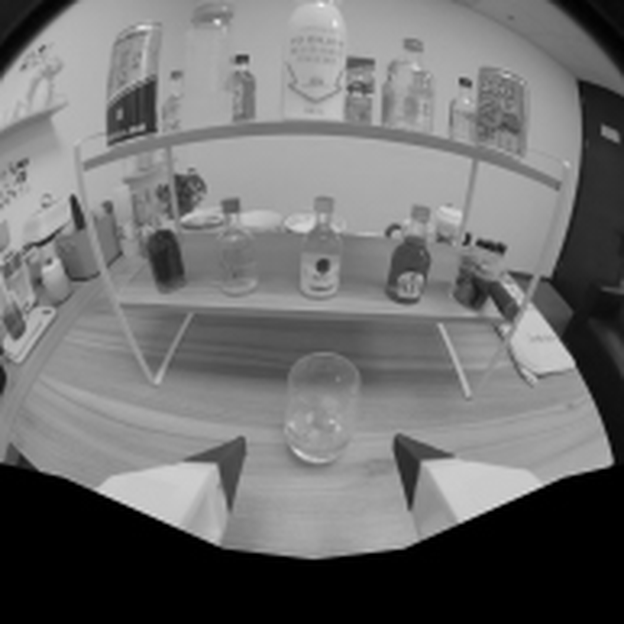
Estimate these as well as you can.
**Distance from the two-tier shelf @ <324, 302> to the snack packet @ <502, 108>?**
Roughly 0.265m.

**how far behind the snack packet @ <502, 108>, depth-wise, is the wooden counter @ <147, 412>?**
Estimated 0.183m.

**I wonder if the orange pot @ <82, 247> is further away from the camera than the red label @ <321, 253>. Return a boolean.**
true

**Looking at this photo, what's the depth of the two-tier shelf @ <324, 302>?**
0.283m or so.

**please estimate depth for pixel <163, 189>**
Looks like 1.194m.

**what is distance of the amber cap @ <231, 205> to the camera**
The depth is 0.239m.

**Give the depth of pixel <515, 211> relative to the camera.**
1.865m.

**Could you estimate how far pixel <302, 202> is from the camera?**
1.967m.

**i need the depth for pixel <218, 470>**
0.095m from the camera.

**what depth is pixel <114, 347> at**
0.425m, roughly.

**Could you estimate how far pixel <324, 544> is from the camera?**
Close to 0.216m.

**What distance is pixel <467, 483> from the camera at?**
Somewhere near 0.070m.

